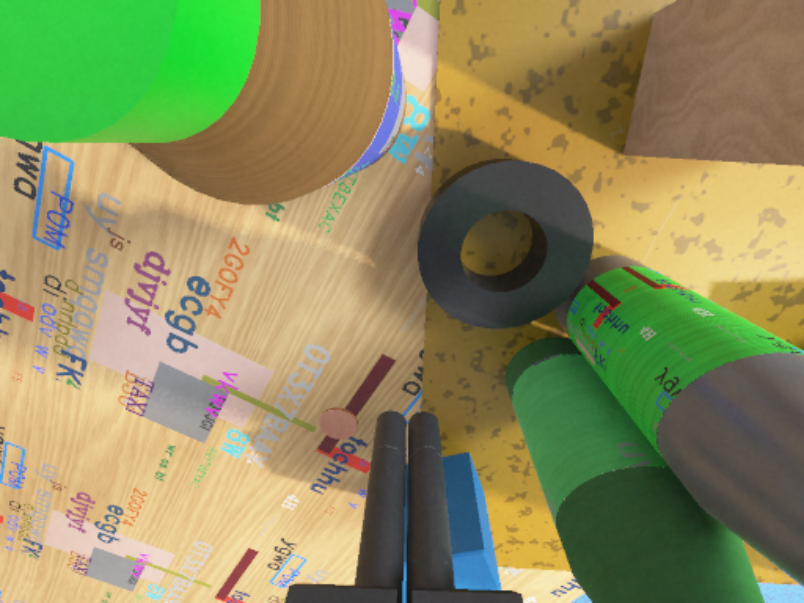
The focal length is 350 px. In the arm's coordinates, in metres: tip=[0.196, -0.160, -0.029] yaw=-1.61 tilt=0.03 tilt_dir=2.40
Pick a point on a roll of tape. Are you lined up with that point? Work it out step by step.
Roll of tape: at (539, 267)
Spot straight below the gripper: (411, 336)
Offset right in the image ≈ 0.049 m
Offset up in the image ≈ 0.043 m
Image right, in the arm's axes = (cos(yaw), sin(yaw)) = (cos(-1.61), sin(-1.61)) = (-0.039, -0.999)
Image up, in the arm's axes = (-sin(yaw), cos(yaw)) = (0.999, -0.039)
Move = offset right × image right + offset up × image up = 0.049 × (-0.039, -0.999) + 0.043 × (0.999, -0.039) = (0.041, -0.051) m
New position = tip + move = (0.196, -0.160) + (0.041, -0.051) = (0.237, -0.211) m
Length of the move = √(0.041² + (-0.051)²) = 0.065 m
Lined up (within 0.02 m)? 0.065 ≥ 0.02, so no
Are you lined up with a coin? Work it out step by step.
Coin: at (338, 423)
Spot straight below the gripper: (411, 336)
Offset right in the image ≈ -0.040 m
Offset up in the image ≈ -0.057 m
Image right, in the arm's axes = (cos(yaw), sin(yaw)) = (cos(-1.61), sin(-1.61)) = (-0.039, -0.999)
Image up, in the arm's axes = (-sin(yaw), cos(yaw)) = (0.999, -0.039)
Move = offset right × image right + offset up × image up = -0.040 × (-0.039, -0.999) + (-0.057) × (0.999, -0.039) = (-0.055, 0.042) m
New position = tip + move = (0.196, -0.160) + (-0.055, 0.042) = (0.141, -0.118) m
Length of the move = √((-0.055)² + 0.042²) = 0.069 m
Lined up (within 0.02 m)? 0.069 ≥ 0.02, so no
